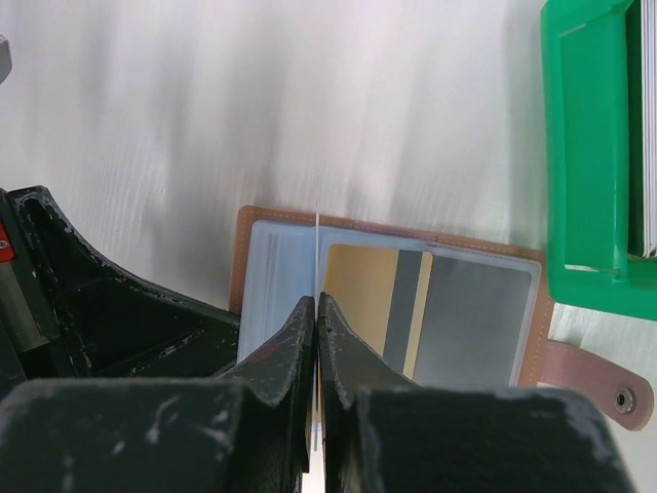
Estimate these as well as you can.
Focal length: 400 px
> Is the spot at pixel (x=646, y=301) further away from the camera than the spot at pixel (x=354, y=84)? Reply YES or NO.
NO.
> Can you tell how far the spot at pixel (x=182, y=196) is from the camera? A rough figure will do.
0.23 metres.
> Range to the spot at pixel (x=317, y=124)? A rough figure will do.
0.21 metres.
